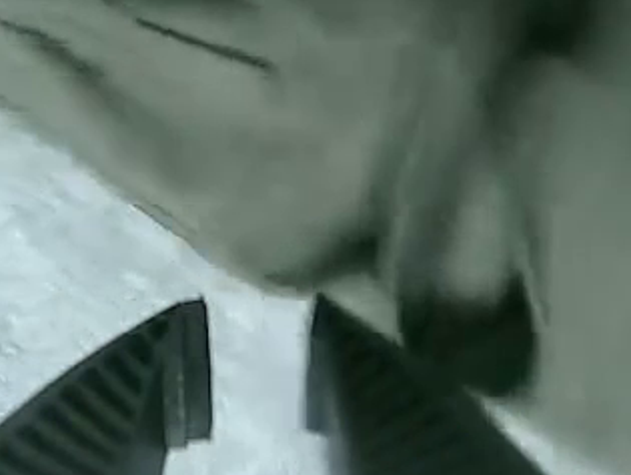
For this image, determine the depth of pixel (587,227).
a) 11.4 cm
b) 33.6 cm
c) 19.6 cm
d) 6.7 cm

c)

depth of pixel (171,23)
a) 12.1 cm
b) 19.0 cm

b)

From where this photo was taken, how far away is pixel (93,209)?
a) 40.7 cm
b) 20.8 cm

b)

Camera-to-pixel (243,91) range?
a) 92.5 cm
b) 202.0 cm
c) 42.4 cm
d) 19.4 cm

d)

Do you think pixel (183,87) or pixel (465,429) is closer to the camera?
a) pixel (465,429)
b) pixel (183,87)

a)

